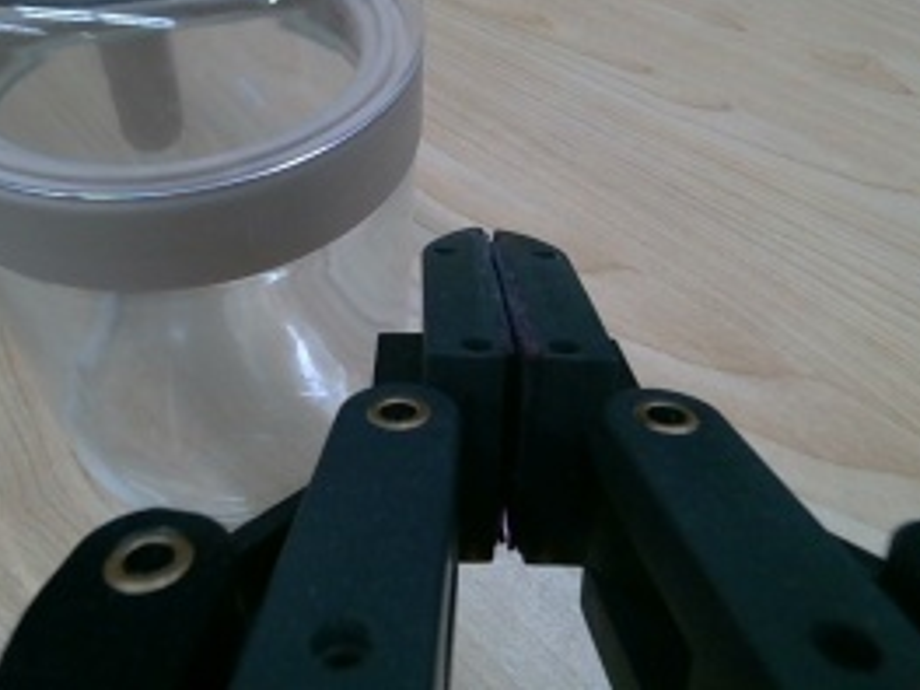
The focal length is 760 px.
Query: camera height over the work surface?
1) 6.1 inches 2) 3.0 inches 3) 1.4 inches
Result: 1) 6.1 inches
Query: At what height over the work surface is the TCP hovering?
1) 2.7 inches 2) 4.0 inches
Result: 1) 2.7 inches
